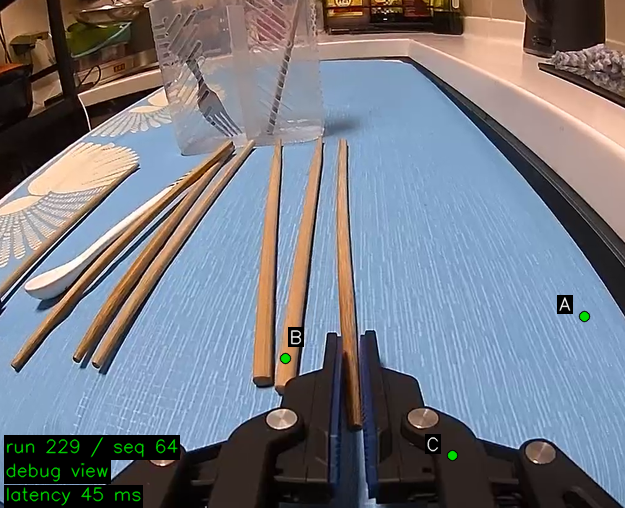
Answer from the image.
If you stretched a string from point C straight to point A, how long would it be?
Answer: 10.7cm
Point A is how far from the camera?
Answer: 12.7cm
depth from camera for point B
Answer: 13.1cm
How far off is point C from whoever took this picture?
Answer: 6.4cm
